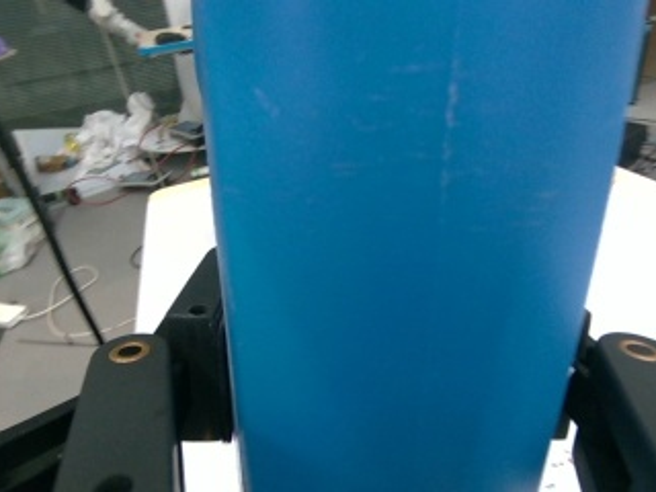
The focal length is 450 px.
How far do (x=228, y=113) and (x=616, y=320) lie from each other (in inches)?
14.20

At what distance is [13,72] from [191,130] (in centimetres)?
131.8

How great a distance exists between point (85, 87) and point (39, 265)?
1.37m

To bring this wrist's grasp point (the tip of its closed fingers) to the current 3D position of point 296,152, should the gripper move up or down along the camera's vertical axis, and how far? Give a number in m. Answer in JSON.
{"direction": "up", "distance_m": 0.017}

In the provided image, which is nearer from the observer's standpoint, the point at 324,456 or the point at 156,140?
the point at 324,456

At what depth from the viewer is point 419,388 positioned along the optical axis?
0.06 metres

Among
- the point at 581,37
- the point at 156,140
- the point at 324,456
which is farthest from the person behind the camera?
the point at 156,140

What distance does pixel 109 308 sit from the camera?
161.9 cm

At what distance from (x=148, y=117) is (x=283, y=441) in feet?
8.74

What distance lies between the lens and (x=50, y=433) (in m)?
0.07

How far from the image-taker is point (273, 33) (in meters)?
0.04

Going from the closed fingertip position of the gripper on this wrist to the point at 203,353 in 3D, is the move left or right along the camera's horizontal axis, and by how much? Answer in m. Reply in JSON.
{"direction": "left", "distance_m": 0.027}

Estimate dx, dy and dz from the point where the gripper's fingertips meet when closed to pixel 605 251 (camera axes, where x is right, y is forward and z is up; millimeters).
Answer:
(240, 287, 2)

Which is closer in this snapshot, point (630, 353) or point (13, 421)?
point (630, 353)

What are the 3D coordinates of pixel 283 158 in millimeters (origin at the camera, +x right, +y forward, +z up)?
(-5, 49, 10)

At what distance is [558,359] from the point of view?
0.06m

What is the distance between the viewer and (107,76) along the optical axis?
2741 mm

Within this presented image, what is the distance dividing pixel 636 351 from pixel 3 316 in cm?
196.7

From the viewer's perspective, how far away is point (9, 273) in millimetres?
1912

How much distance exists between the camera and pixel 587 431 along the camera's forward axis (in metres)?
0.07

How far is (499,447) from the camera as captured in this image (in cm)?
6.6

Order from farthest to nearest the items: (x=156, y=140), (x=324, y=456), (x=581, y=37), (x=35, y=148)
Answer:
(x=35, y=148) > (x=156, y=140) > (x=324, y=456) > (x=581, y=37)

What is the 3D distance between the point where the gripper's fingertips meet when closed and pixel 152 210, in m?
0.55

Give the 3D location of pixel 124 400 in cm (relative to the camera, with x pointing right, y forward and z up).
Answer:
(-2.7, 5.8, -2.0)

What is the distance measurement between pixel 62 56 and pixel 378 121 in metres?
3.25

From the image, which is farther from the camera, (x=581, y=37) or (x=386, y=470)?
(x=386, y=470)

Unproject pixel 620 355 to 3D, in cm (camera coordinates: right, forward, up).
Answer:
(4.5, 7.0, -1.7)
